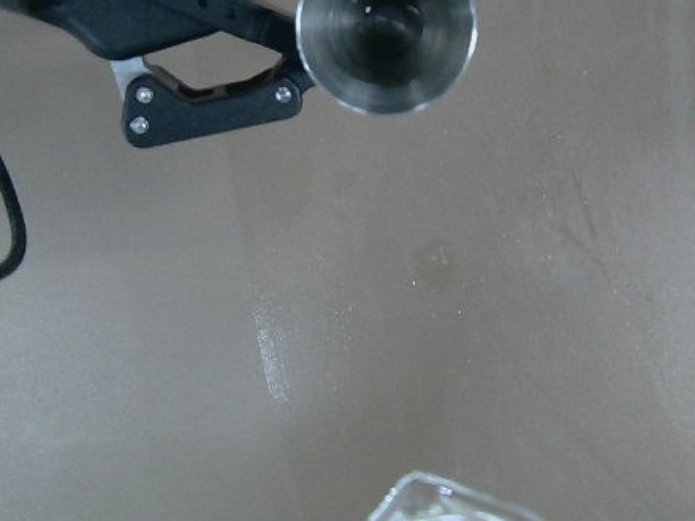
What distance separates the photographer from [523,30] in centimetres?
42.9

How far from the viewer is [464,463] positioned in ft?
1.525

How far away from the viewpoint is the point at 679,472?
45.1 cm

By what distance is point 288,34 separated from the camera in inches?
9.82

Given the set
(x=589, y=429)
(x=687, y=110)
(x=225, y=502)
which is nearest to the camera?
(x=687, y=110)

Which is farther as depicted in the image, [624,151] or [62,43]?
[62,43]

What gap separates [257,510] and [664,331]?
27.9 cm

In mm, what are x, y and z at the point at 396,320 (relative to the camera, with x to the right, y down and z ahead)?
(31, 37, 458)

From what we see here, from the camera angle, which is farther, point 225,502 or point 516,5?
point 225,502

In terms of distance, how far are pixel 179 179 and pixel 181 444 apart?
0.554ft

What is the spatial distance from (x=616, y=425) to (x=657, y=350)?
5.3cm

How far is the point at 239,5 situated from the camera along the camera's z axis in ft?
0.805

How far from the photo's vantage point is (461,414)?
0.461 meters

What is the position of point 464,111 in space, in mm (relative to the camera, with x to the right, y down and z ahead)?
(71, -91, 438)

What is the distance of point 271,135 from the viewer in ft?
1.483

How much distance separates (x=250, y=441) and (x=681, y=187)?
30.9 cm

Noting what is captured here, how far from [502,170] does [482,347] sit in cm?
11.0

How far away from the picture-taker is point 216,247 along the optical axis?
464mm

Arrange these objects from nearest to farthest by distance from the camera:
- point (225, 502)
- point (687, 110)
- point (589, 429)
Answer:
1. point (687, 110)
2. point (589, 429)
3. point (225, 502)

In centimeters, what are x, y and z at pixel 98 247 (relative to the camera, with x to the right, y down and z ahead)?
(-15.7, -0.8, 47.2)

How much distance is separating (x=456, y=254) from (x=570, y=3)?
165 millimetres

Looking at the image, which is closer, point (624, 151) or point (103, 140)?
point (624, 151)

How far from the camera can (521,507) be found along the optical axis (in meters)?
0.464
